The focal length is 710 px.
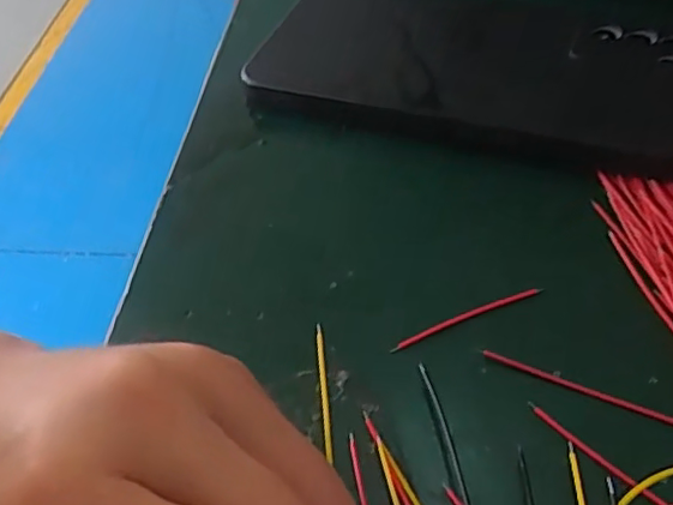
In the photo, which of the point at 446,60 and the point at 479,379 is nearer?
the point at 479,379

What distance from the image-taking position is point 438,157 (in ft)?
0.825

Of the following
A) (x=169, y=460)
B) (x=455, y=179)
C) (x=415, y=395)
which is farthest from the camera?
(x=455, y=179)

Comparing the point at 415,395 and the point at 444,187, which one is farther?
the point at 444,187

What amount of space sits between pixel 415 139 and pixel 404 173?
1.3 cm

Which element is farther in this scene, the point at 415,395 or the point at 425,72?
the point at 425,72

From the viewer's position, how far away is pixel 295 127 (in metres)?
0.268

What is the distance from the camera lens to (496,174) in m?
0.243

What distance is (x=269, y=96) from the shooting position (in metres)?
0.270

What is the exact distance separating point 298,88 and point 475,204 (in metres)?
0.079

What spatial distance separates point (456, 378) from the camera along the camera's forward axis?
190 millimetres

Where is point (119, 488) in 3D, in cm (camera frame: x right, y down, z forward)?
(-3.3, 3.6, 10.7)

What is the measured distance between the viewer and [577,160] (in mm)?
230

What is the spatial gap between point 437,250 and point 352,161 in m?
0.047

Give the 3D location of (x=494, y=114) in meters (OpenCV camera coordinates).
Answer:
(0.054, -0.047, 0.243)

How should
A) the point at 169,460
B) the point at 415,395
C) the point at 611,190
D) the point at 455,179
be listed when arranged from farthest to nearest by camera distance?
the point at 455,179 → the point at 611,190 → the point at 415,395 → the point at 169,460

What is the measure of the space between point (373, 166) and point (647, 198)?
0.094 m

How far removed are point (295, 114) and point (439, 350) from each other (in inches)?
4.50

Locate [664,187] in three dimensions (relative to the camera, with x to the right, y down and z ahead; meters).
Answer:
(0.103, -0.020, 0.223)

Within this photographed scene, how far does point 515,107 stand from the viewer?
0.802 feet

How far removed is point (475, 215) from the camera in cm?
25.3

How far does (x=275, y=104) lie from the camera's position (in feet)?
0.886
